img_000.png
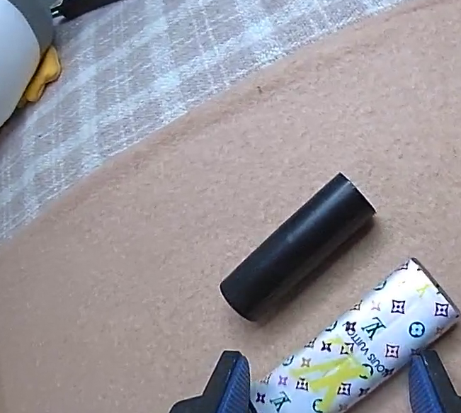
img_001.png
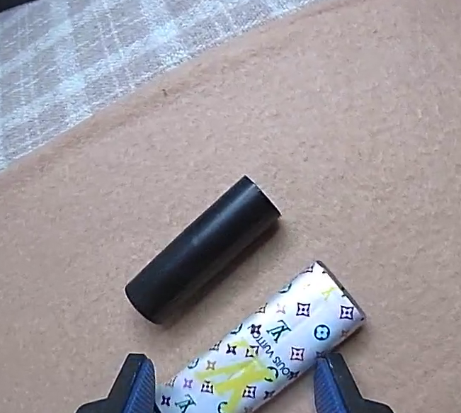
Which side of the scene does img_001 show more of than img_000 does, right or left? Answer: right
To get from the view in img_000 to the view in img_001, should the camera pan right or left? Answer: right
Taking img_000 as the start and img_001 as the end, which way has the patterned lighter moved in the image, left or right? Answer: left
